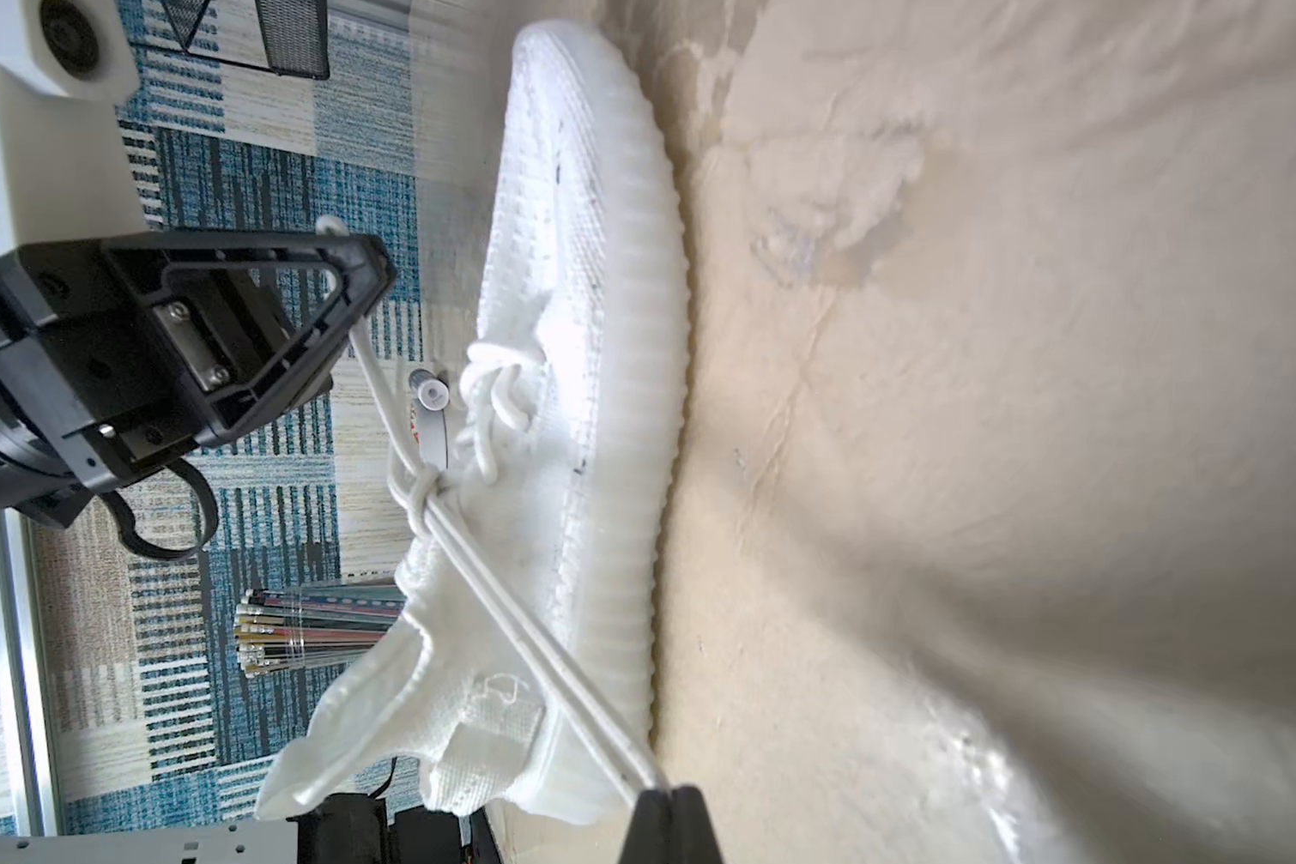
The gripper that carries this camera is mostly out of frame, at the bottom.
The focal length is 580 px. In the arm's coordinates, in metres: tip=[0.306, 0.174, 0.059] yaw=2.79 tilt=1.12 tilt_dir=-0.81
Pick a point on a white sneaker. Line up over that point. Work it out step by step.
White sneaker: pixel (578, 358)
Where the gripper would land: (863, 760)
Error right in the picture ≈ -0.073 m
Error up in the picture ≈ 0.083 m
Picture right, in the arm's axes = (cos(yaw), sin(yaw)) = (cos(2.79), sin(2.79)) = (-0.939, 0.344)
Picture up, in the arm's axes = (-sin(yaw), cos(yaw)) = (-0.344, -0.939)
Move = error right · picture right + error up · picture up = -0.073 · (-0.939, 0.344) + 0.083 · (-0.344, -0.939) = (0.040, -0.103) m
Target = tip + move = (0.306, 0.174) + (0.040, -0.103) = (0.346, 0.071) m
Distance to move = √(0.040² + (-0.103)²) = 0.110 m
Already lined up (within 0.02 m)? 0.110 ≥ 0.02, so no
